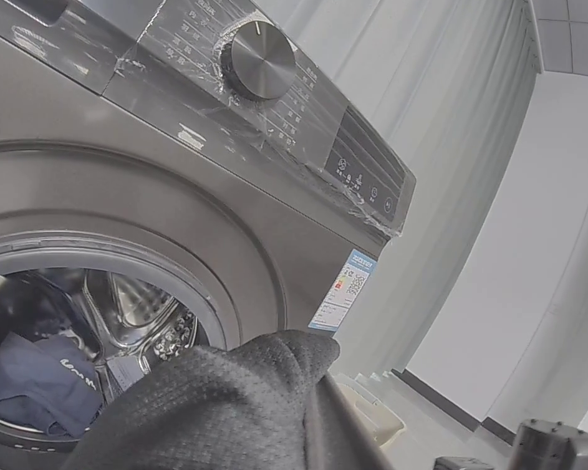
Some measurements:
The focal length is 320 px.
Looking through the camera, pixel (x=98, y=386) is about 0.475 m away.
Looking through the camera, pixel (x=453, y=348) is about 2.251 m away.
Looking through the camera, pixel (x=49, y=26) is about 0.133 m away.
Looking through the camera, pixel (x=328, y=298) is about 0.393 m away.
Looking through the camera, pixel (x=211, y=156) is about 0.230 m away.
